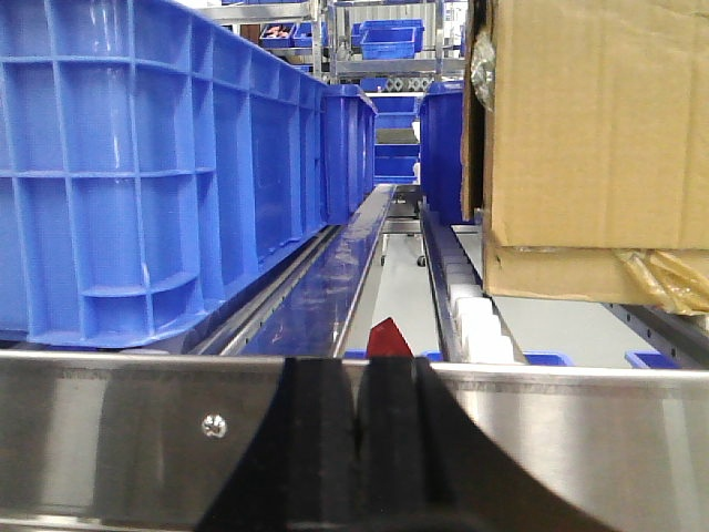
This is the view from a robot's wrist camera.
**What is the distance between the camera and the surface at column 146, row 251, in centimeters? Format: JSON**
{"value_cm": 26.0}

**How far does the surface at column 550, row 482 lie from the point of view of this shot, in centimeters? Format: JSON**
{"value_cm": 20.3}

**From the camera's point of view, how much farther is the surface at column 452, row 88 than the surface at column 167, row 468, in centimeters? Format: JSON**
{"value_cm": 43.3}

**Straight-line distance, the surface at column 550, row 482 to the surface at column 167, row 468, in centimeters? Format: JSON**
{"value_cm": 13.8}

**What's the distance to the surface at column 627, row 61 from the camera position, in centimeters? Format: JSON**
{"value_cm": 30.6}

